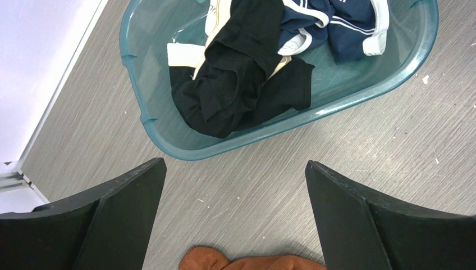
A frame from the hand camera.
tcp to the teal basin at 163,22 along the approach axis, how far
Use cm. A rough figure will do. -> The fingertips would come level with the teal basin after a forward move of 30 cm.
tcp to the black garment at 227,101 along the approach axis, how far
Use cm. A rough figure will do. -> The fingertips would come level with the black garment at 227,101 after a forward move of 13 cm.
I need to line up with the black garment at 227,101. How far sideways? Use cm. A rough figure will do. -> The left/right gap between the gripper fingers and the black garment at 227,101 measures 1 cm left.
